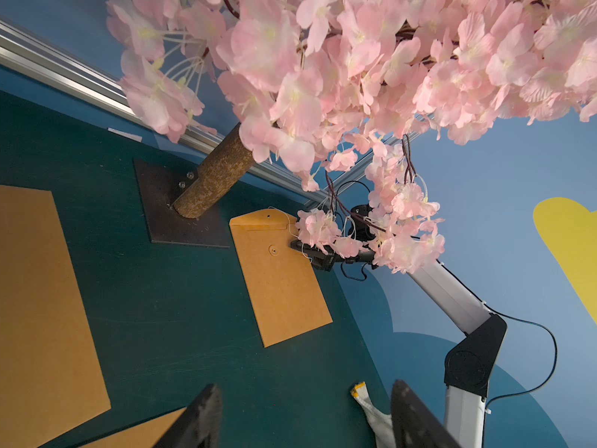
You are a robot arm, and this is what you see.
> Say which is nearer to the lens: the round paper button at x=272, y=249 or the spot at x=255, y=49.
the spot at x=255, y=49
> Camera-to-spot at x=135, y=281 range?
31.3 centimeters
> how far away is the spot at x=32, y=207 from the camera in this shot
27.4 centimeters
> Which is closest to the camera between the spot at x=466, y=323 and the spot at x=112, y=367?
the spot at x=112, y=367
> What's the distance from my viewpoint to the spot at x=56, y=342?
23.1 centimeters
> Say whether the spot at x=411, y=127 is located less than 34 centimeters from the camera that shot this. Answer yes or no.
yes
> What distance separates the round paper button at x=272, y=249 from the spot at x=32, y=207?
37.7 centimeters
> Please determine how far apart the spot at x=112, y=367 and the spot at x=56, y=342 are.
5.3 centimeters
